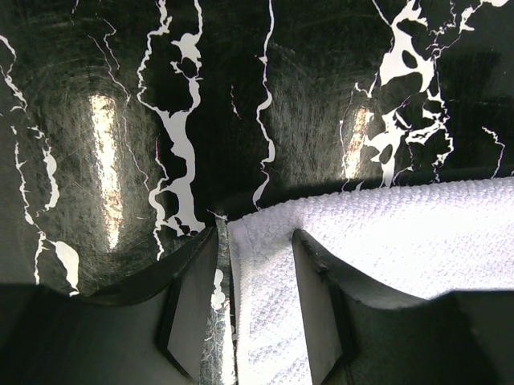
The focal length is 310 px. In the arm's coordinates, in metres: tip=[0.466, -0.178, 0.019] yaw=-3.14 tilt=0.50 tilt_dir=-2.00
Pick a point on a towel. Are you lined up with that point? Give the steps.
Towel: at (401, 233)
Going straight down, the gripper lands at: (254, 235)
Error right in the picture: about 0.082 m
Error up in the picture: about -0.008 m
Picture right, in the arm's axes = (cos(yaw), sin(yaw)) = (cos(-3.14), sin(-3.14)) = (-1.000, -0.002)
Picture up, in the arm's axes = (-sin(yaw), cos(yaw)) = (0.002, -1.000)
Move = error right * picture right + error up * picture up = 0.082 * (-1.000, -0.002) + (-0.008) * (0.002, -1.000) = (-0.082, 0.008) m
Goal = tip + move = (0.466, -0.178) + (-0.082, 0.008) = (0.384, -0.170) m
Length of the move = sqrt((-0.082)^2 + 0.008^2) = 0.082 m
Lined up (within 0.02 m)? 0.082 >= 0.02, so no
